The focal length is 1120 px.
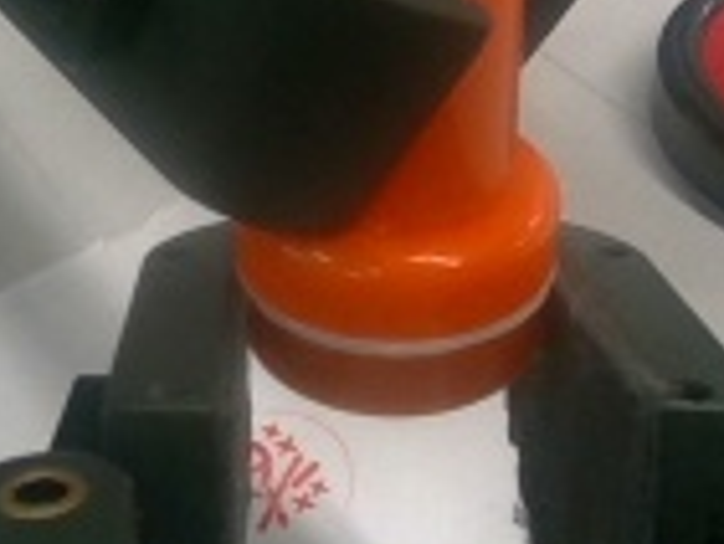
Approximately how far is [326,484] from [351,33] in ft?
0.309

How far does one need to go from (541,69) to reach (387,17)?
149 millimetres

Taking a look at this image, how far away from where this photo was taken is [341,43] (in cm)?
6.6

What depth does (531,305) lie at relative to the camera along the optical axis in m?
0.079

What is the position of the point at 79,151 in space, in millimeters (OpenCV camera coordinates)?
(-51, -22, 198)

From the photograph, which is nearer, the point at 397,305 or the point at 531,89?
the point at 397,305

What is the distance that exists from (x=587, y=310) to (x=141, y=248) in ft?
0.370

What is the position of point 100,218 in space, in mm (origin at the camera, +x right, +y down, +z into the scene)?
(-44, -9, 187)

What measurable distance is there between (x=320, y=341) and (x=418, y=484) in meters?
0.073

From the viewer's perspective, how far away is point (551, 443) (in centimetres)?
8.6

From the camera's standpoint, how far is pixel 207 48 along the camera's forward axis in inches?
2.70

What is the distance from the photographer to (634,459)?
7.2 centimetres

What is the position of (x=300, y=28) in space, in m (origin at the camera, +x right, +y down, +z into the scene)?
(-0.004, -0.014, 0.065)

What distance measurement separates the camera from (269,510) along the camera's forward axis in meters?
0.148

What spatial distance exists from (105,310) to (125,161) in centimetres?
3.5

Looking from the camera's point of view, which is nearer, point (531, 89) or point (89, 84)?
point (89, 84)

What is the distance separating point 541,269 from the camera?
79mm

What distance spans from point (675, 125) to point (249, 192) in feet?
0.413

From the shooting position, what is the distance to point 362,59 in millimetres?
67

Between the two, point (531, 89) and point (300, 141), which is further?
point (531, 89)

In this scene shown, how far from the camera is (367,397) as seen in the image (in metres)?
0.088
